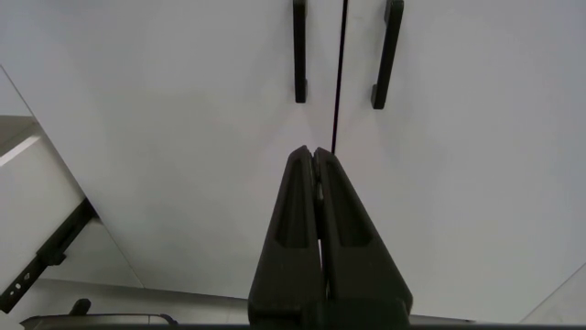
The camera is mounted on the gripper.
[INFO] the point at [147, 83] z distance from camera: 339mm
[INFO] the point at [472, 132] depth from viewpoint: 345mm
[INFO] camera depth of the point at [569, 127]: 331mm
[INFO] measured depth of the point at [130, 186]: 453mm
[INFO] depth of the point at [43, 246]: 427mm
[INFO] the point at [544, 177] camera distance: 378mm
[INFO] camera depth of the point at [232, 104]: 347mm
